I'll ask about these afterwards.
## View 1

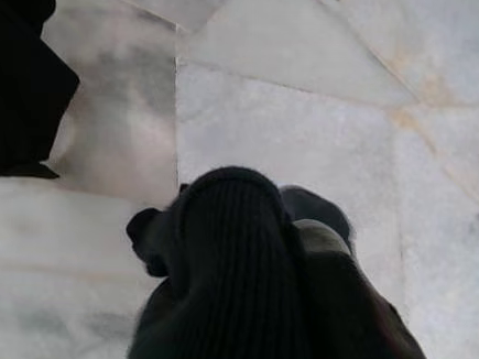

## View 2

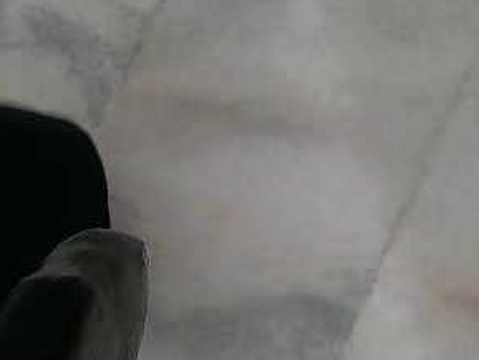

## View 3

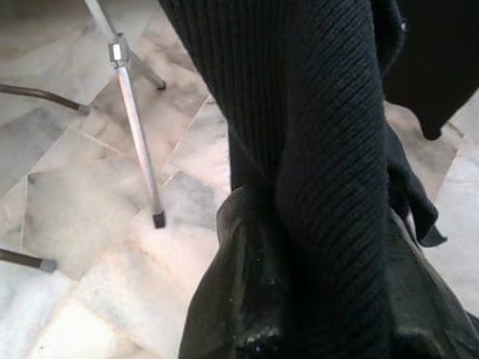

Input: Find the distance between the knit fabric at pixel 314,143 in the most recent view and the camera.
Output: ~2.3 in
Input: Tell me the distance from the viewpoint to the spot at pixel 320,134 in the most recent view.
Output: ~2.3 in
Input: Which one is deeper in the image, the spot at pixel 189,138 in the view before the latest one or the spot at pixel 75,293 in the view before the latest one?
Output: The spot at pixel 189,138 in the view before the latest one
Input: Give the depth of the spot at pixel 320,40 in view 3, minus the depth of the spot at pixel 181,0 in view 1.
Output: -25.2 in
